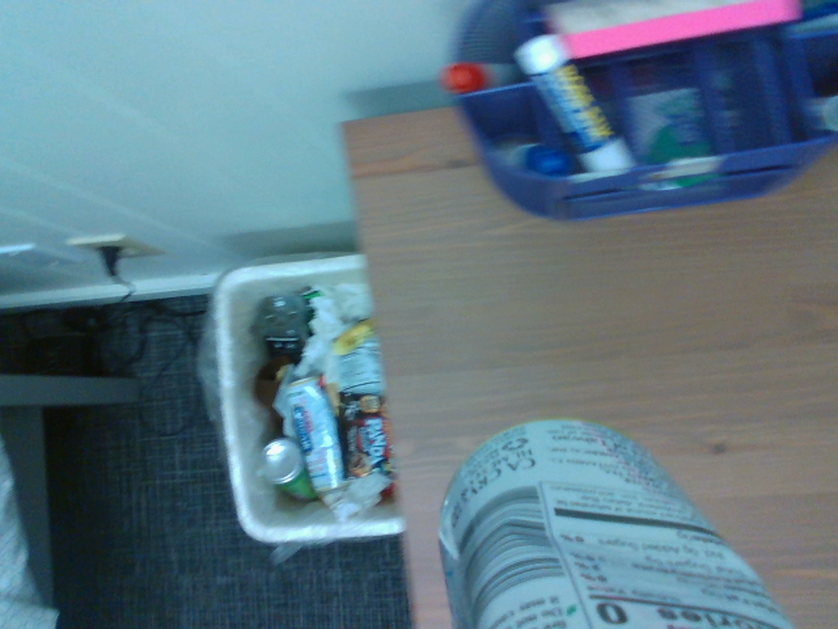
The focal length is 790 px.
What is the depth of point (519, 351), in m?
0.53
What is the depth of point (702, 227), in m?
0.51
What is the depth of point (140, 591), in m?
1.41
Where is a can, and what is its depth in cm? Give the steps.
Position in the image: (283, 468)
Endpoints: (274, 441), (294, 495)
Size in the image = sqrt((294 - 274)**2 + (495 - 441)**2) = 58 px
Real size ~ 8.1 cm
Depth = focal length * real size / size in the image = 790 * 8.1 / 58 = 110.3 cm
